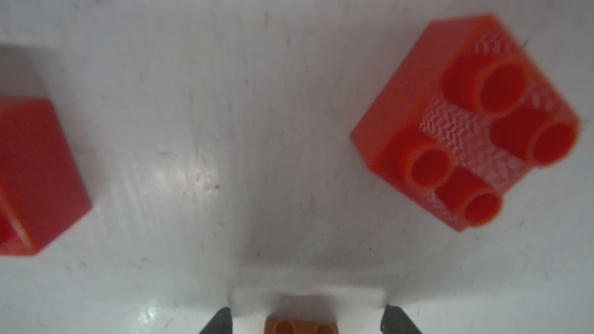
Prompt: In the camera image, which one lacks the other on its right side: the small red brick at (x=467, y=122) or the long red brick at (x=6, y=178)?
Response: the small red brick

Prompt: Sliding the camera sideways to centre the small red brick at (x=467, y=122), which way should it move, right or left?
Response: right

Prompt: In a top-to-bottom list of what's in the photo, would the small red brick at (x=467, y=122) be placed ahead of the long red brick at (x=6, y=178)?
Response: yes

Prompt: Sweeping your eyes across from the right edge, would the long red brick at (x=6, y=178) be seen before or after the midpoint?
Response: after

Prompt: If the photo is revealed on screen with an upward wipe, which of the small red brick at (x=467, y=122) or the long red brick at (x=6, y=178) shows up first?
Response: the long red brick

